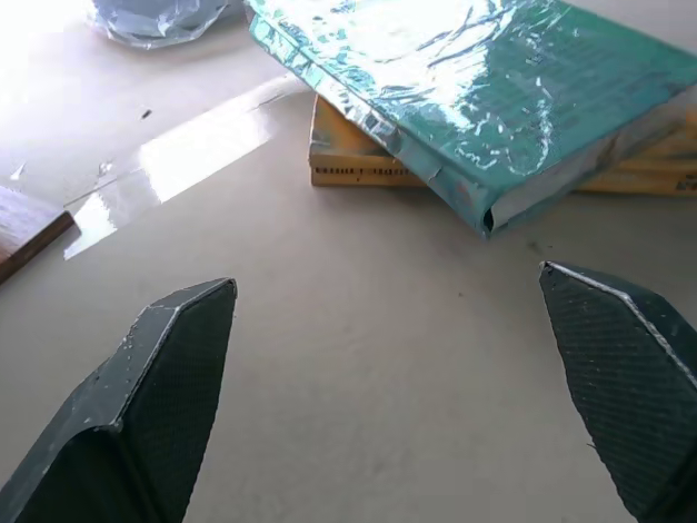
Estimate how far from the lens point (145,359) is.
I'd estimate 6.4cm.
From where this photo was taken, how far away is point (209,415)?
Around 8.3cm.
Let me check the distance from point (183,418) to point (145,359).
1.4cm
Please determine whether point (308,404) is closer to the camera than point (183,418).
no
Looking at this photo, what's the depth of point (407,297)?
17.8cm, roughly.
